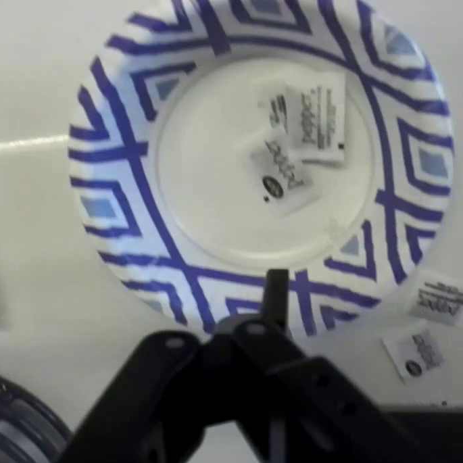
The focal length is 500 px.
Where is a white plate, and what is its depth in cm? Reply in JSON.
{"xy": [186, 230], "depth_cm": 23.3}
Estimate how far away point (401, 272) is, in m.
0.210
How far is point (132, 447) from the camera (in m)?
0.084
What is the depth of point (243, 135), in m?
0.220
